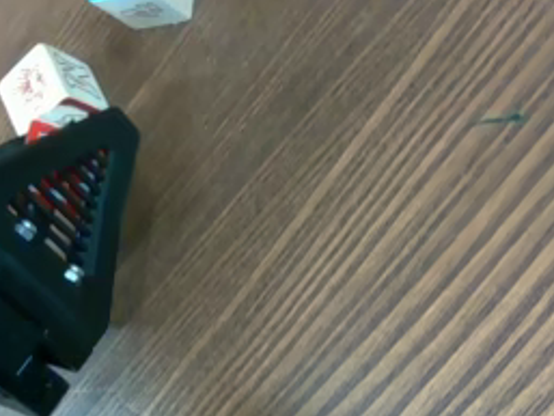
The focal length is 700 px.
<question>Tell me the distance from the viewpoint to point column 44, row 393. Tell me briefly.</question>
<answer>The camera is 199 mm from point column 44, row 393.</answer>
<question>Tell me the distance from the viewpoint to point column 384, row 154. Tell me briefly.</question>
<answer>The camera is 244 mm from point column 384, row 154.</answer>
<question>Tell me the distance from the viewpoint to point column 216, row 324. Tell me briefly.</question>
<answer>The camera is 264 mm from point column 216, row 324.</answer>
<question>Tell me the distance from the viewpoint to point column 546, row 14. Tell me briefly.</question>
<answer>The camera is 227 mm from point column 546, row 14.</answer>
